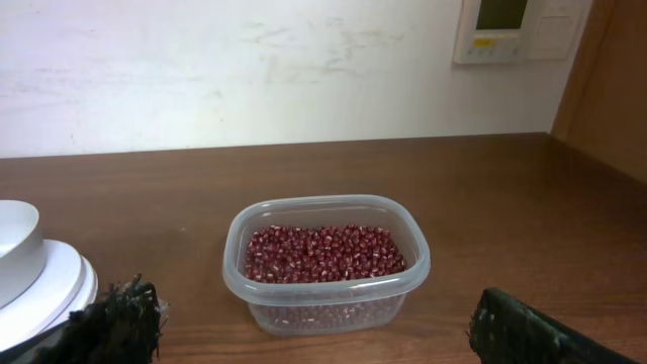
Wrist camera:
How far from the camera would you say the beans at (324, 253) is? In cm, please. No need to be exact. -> 29
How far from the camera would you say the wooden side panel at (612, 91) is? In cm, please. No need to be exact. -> 56
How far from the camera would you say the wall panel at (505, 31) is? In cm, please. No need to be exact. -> 56
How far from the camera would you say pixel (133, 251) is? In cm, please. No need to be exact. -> 37
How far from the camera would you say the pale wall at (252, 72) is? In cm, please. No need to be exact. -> 56
